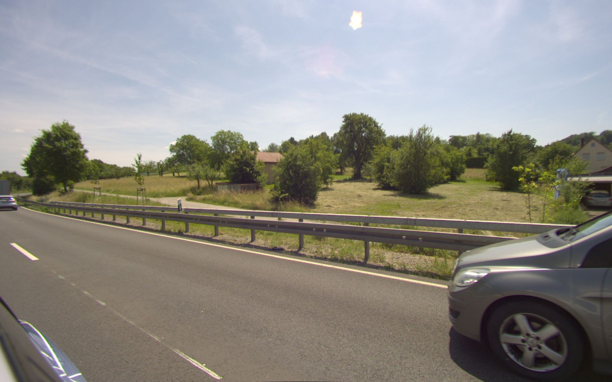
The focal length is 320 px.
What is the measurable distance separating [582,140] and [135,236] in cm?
8537

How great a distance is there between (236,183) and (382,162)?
67.8 feet

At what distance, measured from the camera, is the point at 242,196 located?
100 feet

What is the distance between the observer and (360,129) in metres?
68.2

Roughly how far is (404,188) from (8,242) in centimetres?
3544

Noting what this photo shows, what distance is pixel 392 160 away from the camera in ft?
125

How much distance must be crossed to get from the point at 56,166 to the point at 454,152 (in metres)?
68.9

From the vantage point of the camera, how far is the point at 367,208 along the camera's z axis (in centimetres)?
2751

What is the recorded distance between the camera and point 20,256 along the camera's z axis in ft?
26.0

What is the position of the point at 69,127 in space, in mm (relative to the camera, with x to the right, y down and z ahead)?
(-34612, -9118, 47361)

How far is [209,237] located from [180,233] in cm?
196

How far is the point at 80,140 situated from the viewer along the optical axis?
47185mm

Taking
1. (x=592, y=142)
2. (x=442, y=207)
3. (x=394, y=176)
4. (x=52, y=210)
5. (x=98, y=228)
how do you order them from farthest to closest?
(x=592, y=142) > (x=394, y=176) > (x=52, y=210) > (x=442, y=207) > (x=98, y=228)

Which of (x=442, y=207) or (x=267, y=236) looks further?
(x=442, y=207)

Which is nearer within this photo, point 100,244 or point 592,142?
point 100,244

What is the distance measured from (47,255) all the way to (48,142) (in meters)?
47.3

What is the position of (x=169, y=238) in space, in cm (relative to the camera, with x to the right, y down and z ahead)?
(-453, 163, 1092)

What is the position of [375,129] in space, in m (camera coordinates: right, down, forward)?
(16.90, -13.48, 73.01)

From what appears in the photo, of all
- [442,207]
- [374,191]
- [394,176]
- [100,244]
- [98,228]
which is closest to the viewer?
[100,244]

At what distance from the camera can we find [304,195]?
2839 centimetres

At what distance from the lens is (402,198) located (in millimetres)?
34807

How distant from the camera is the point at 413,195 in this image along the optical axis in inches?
1452

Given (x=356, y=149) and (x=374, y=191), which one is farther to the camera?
(x=356, y=149)
